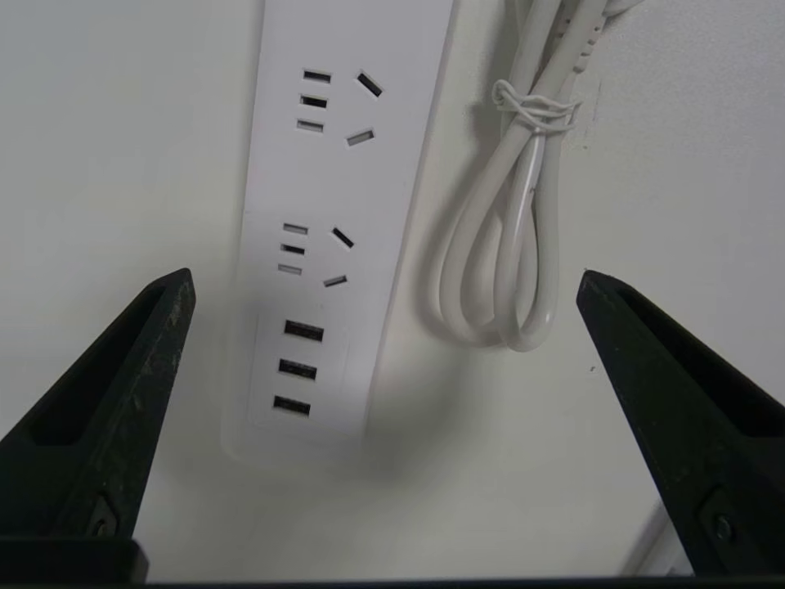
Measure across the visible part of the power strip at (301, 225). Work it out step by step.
Real size ≈ 4.8 cm
Edges: (242, 219), (402, 236)
Size in the image = √((402 - 242)² + (236 - 219)²) = 161 px
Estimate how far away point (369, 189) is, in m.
0.15
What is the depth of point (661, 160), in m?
0.16
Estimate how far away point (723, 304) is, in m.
0.17
